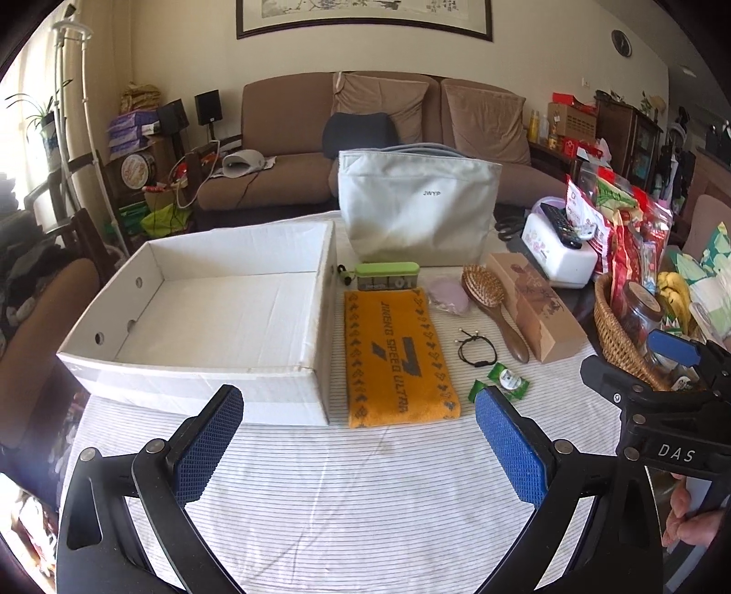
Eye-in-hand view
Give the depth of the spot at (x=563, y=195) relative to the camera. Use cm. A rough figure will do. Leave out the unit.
113

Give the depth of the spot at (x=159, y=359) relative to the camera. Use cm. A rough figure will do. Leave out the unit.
36

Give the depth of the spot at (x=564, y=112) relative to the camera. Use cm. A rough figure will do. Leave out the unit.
130

